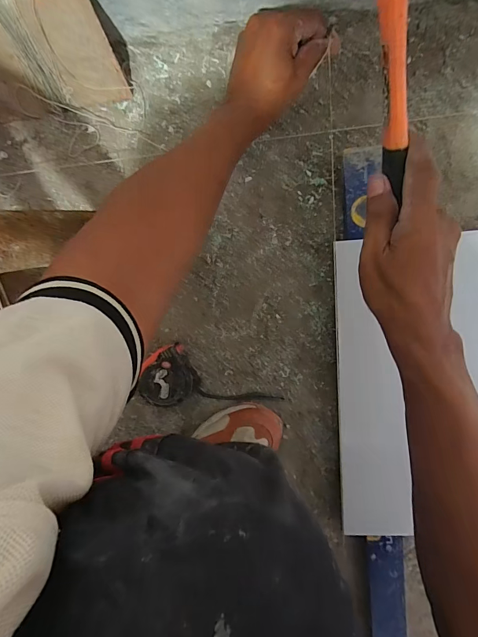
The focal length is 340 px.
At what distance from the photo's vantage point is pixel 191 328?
484mm

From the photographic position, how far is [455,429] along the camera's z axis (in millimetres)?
251

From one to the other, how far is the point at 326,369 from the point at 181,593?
0.41 metres

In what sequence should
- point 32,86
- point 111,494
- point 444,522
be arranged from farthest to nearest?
point 32,86, point 444,522, point 111,494

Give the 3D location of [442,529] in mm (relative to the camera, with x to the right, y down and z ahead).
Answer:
(151, 156, 253)

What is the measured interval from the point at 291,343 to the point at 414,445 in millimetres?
214

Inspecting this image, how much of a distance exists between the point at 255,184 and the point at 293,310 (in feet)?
0.57

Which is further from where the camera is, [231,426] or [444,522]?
[231,426]

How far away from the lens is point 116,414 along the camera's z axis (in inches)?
7.44

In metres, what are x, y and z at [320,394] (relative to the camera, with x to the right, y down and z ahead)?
(0.115, 0.106, 0.480)

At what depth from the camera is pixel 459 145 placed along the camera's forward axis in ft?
1.38

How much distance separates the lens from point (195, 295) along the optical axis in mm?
476

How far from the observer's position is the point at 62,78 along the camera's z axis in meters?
0.41

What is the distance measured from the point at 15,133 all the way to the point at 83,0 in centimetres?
19.5

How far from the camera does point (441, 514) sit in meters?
0.26

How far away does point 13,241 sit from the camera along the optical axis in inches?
11.94

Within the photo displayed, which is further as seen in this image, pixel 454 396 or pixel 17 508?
pixel 454 396

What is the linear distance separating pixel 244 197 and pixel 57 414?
0.38 meters

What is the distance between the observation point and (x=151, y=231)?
25.9 centimetres

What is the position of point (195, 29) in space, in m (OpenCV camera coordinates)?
(-0.052, -0.342, 0.405)

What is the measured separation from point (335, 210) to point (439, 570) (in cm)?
37.6

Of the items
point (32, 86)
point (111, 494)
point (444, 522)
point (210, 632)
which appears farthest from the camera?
point (32, 86)
